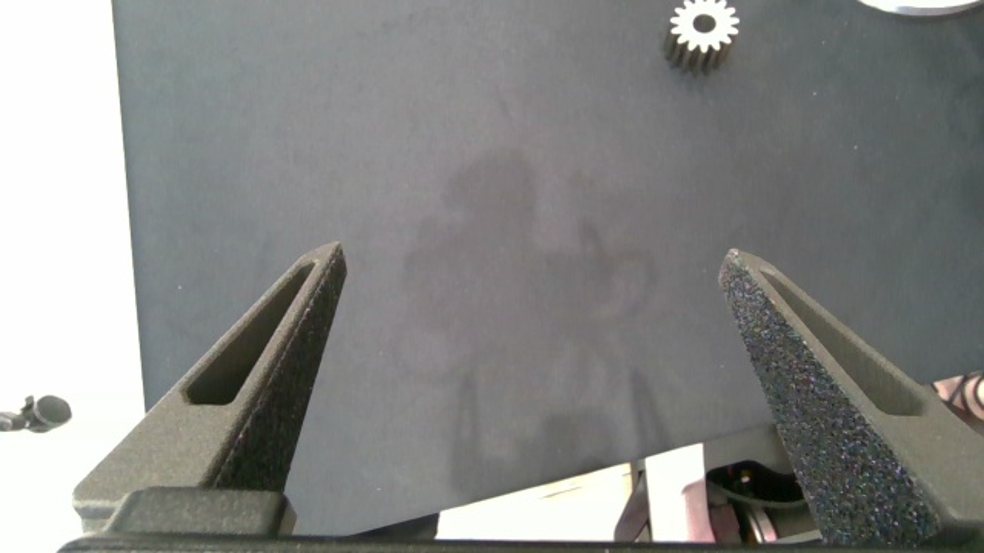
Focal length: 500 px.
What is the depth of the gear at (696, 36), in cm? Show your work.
Real size ≈ 4.1 cm
Endpoints: (668, 36), (734, 36)
Apparent size = 734 - 668 = 66 px
Depth = focal length × real size / apparent size = 500 × 4.1 / 66 = 31.1 cm
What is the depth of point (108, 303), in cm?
35.7
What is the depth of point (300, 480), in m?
0.315
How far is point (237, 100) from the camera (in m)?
0.382
